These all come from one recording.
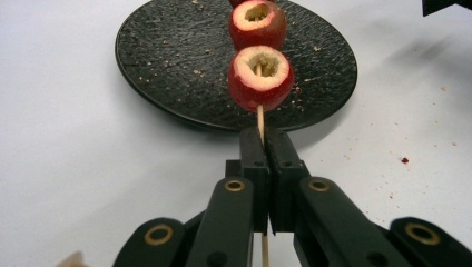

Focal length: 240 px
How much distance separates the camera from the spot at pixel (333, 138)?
around 18.9 cm
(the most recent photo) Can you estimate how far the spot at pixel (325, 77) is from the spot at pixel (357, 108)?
around 4.1 cm
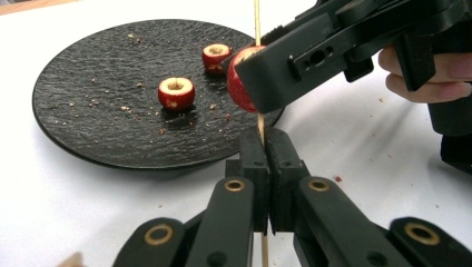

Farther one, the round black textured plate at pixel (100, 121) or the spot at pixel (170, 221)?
the round black textured plate at pixel (100, 121)
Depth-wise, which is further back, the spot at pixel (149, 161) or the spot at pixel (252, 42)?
the spot at pixel (252, 42)
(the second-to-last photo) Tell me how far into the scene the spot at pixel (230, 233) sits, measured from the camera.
around 5.3 cm
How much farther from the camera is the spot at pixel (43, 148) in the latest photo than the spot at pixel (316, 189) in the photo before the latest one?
10.9 cm
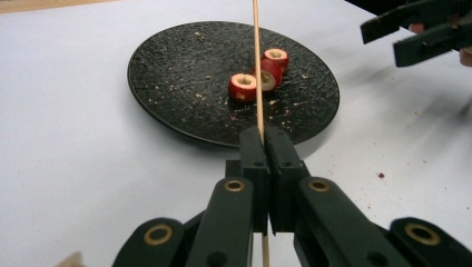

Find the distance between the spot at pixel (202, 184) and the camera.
around 17.8 cm
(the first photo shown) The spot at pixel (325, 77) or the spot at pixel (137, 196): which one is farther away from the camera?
the spot at pixel (325, 77)
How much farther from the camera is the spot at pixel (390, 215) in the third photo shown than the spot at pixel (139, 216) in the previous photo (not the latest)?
3.2 cm
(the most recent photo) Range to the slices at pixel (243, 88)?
around 21.7 cm
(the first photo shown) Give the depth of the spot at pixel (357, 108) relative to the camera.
around 21.3 cm
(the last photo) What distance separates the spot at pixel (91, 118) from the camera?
around 20.5 cm
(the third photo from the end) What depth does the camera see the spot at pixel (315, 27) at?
around 25.2 cm
